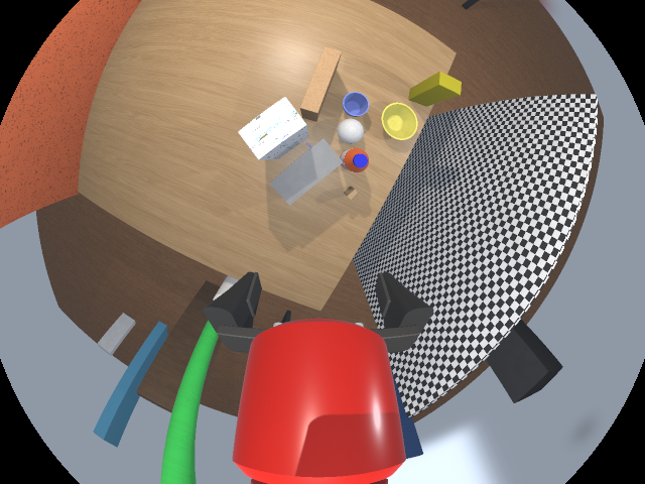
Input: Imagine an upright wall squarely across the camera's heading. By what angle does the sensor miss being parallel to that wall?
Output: 67 degrees.
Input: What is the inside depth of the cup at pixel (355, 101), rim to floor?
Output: 4.8 centimeters.
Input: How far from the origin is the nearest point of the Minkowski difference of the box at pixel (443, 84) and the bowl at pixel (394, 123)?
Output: 3.6 centimeters.
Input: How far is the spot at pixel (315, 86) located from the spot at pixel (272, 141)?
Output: 18.4 centimeters.
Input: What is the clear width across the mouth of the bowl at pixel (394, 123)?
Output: 9.6 centimeters.
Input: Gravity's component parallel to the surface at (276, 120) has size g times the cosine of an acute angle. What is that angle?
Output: 90 degrees.
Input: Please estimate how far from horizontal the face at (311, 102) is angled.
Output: 0 degrees.
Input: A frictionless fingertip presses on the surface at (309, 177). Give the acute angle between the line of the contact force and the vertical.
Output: 0 degrees.
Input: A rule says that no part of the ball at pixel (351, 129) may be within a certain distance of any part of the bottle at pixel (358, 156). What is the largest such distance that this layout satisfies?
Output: 1.4 centimeters.
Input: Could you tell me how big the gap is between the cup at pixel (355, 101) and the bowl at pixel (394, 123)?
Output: 4.1 centimeters.
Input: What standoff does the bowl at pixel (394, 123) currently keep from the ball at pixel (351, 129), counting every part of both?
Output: 5.2 centimeters.
